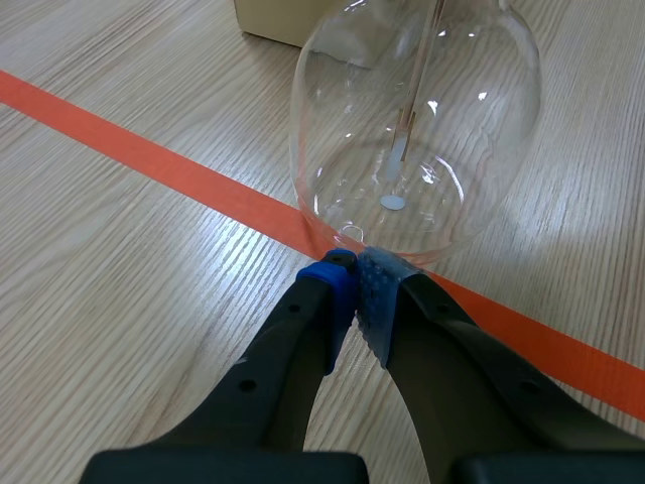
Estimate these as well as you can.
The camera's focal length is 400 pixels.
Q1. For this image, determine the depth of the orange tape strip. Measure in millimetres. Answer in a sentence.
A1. Looking through the camera, the orange tape strip is about 156 mm away.

